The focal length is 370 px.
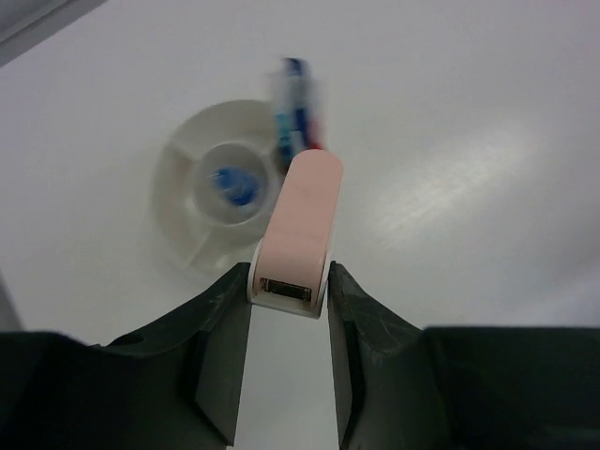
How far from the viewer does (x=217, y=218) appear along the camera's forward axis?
25.7 cm

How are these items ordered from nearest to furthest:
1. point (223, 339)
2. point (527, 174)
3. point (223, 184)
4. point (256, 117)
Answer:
point (223, 339), point (223, 184), point (256, 117), point (527, 174)

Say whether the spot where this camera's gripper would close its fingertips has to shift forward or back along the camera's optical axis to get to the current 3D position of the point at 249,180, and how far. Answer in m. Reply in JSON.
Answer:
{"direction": "forward", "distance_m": 0.096}

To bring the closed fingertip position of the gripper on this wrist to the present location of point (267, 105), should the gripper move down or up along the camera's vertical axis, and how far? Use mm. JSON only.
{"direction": "up", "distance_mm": 113}

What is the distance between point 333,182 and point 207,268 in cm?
16.6

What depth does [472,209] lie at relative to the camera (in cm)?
35.2

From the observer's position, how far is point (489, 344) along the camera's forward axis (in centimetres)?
3.4

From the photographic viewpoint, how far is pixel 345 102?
37.5 cm

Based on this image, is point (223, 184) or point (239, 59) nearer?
point (223, 184)

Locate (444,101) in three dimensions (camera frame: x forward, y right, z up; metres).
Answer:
(0.364, 0.142, 0.128)

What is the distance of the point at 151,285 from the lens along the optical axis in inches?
14.89

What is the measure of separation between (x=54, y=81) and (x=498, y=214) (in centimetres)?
49.7

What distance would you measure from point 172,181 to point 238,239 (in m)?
0.073

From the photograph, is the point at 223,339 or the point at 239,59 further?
the point at 239,59

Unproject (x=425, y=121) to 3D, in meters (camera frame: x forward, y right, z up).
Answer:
(0.364, 0.122, 0.108)

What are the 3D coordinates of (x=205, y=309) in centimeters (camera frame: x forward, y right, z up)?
(9.4, -2.5, -2.0)

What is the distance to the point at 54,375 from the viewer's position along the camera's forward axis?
0.037 metres

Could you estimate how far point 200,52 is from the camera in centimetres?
39.7

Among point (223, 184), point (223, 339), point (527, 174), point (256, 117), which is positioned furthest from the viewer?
point (527, 174)

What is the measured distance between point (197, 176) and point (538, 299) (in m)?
0.322

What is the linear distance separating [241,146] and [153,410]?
8.65 inches

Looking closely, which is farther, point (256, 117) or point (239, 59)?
point (239, 59)

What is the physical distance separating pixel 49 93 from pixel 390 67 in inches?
14.93

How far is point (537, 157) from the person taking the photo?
0.350 m

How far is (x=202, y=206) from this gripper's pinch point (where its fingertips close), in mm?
130

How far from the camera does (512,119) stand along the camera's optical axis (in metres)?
0.356

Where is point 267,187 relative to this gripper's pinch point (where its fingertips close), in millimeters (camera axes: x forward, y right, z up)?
(109, -19, 46)
